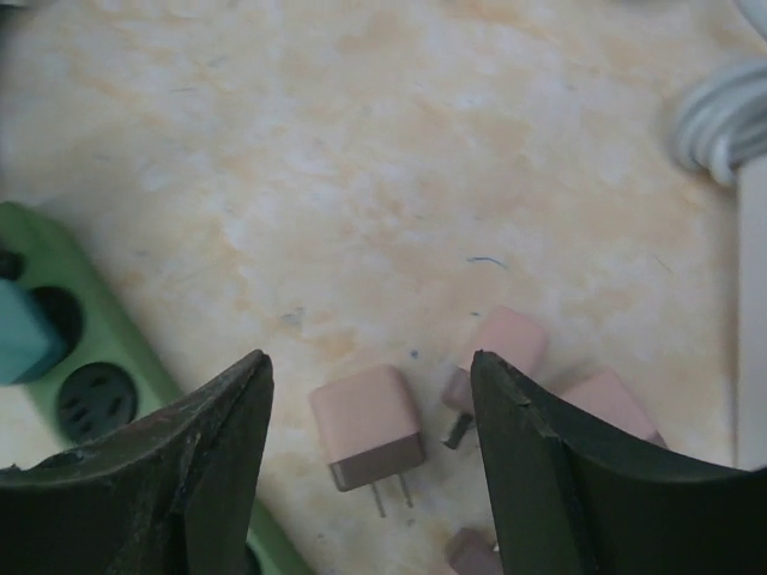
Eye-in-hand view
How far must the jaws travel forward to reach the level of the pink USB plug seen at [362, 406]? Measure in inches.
Roughly 1.0 inches ahead of the tips.
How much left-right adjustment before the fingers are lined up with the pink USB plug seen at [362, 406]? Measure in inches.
Around 0.3 inches to the left.
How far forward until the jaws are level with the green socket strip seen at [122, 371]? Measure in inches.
1.5 inches forward.
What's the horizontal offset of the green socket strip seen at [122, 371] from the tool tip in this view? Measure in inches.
4.4 inches to the left, roughly.
